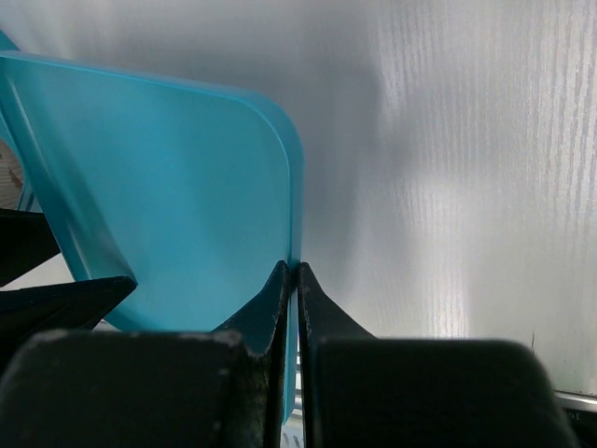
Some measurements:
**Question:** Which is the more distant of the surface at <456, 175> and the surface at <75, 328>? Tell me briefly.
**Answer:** Looks like the surface at <75, 328>.

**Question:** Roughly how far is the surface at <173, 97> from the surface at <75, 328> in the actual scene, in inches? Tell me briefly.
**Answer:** It's about 6.1 inches.

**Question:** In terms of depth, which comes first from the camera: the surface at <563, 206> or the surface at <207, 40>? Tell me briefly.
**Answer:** The surface at <563, 206>, I think.

